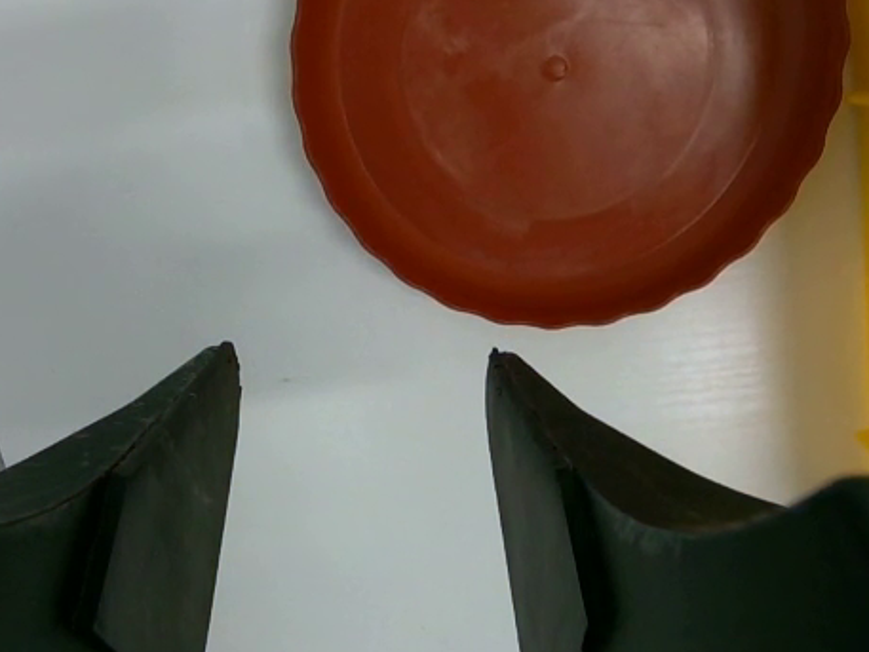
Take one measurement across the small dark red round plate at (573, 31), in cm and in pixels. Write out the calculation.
Actual size ≈ 17.4 cm
Opposite edges: (293, 72), (841, 72)
Apparent size = 841 − 293 = 548 px
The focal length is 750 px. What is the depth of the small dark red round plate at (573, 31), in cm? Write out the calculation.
Depth = focal length × actual size / apparent size = 750 × 17.4 / 548 = 23.8 cm
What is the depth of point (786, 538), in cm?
4.3
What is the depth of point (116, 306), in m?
0.28
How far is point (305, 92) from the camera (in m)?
0.25
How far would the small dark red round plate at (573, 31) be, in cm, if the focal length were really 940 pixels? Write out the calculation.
Depth = focal length × actual size / apparent size = 940 × 17.4 / 548 = 29.8 cm
